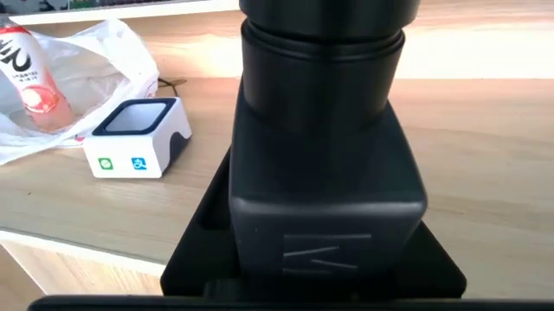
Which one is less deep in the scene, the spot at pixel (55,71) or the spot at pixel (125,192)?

the spot at pixel (125,192)

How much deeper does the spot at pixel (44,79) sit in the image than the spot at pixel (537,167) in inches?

7 inches

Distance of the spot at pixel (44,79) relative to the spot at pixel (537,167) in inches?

30 inches

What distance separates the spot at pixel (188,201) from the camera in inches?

13 inches

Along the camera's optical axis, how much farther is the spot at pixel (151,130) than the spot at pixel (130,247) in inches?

3 inches

